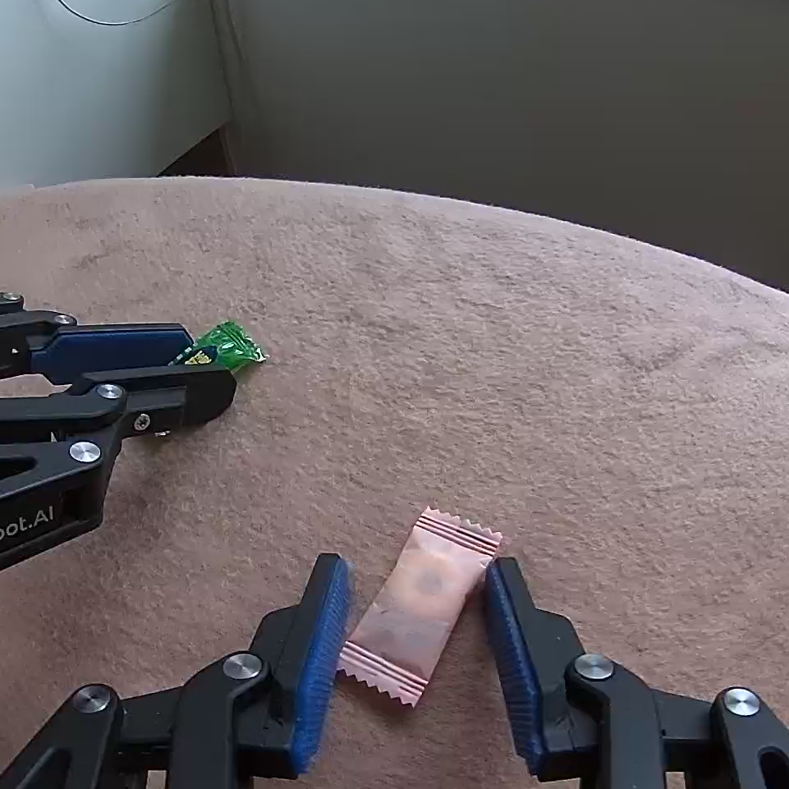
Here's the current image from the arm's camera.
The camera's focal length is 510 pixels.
Tell me how wide the pink candy at (420, 607) is. Use cm. Digits only.
2.0
